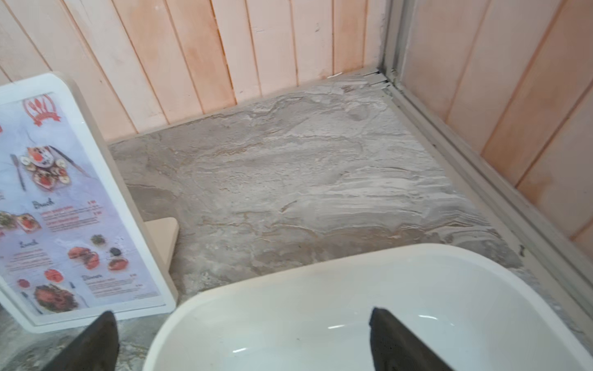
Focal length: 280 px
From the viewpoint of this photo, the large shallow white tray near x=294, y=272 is 8 inches away.
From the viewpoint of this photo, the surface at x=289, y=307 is 9 inches away.
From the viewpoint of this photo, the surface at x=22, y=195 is 7 inches away.
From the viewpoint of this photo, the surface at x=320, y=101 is 18 inches away.
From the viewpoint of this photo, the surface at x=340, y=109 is 17 inches away.
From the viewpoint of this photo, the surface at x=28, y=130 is 6 inches away.
